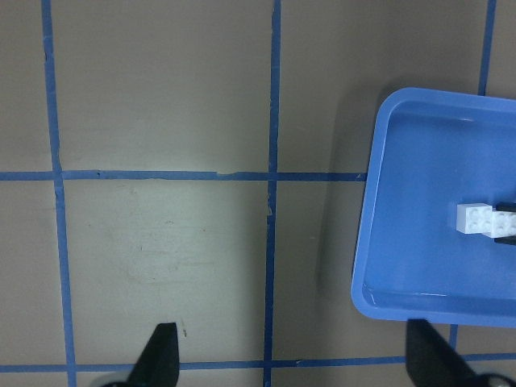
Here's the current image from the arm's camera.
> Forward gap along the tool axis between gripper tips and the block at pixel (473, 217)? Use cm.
The block at pixel (473, 217): 27.8cm.
